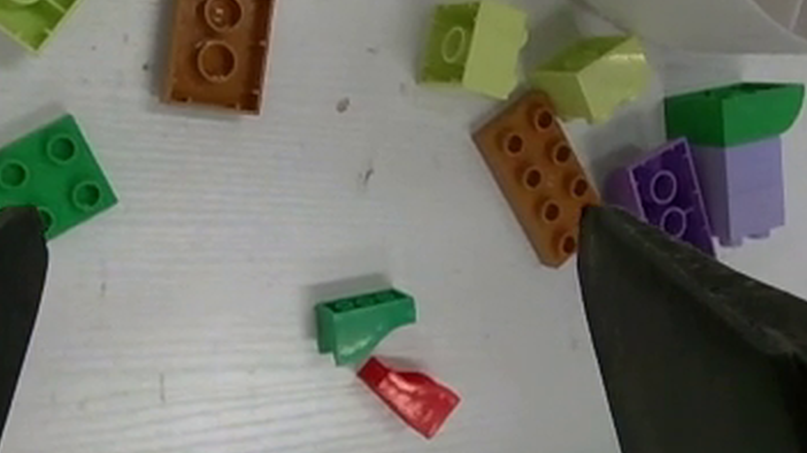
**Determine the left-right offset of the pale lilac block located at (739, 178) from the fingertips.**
right by 16.6cm

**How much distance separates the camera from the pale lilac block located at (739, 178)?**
35.9cm

